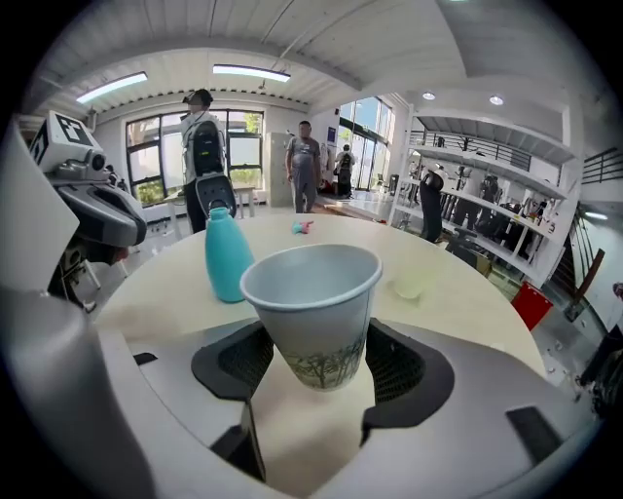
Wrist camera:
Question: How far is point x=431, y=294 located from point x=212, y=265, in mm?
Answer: 400 millimetres.

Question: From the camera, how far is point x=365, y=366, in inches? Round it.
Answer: 6 inches.

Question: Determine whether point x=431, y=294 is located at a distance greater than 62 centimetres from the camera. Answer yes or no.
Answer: No.

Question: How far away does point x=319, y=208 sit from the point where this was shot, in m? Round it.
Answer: 3.52 metres.

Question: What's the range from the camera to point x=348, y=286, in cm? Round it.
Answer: 10 centimetres.

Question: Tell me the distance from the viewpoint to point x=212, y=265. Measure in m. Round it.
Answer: 0.18 metres.

